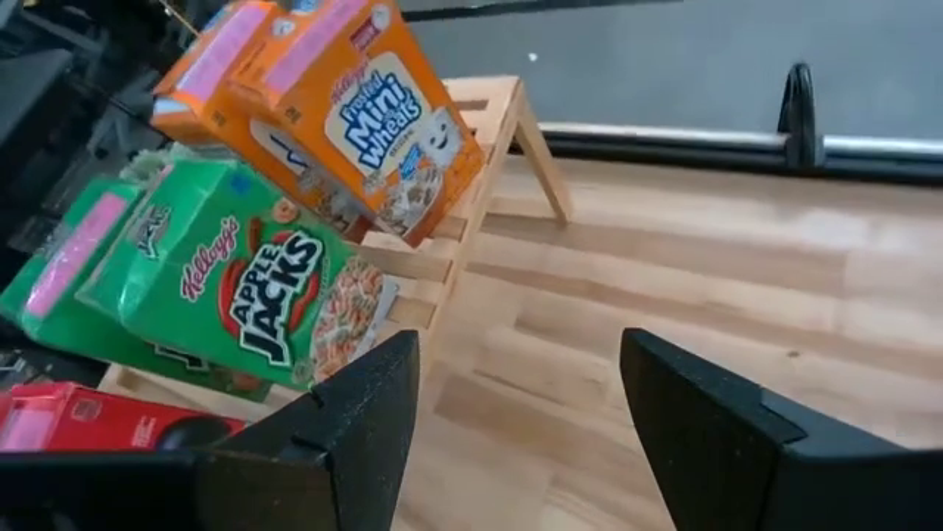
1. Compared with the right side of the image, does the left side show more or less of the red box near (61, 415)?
More
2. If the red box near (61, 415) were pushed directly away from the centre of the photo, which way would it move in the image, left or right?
Left
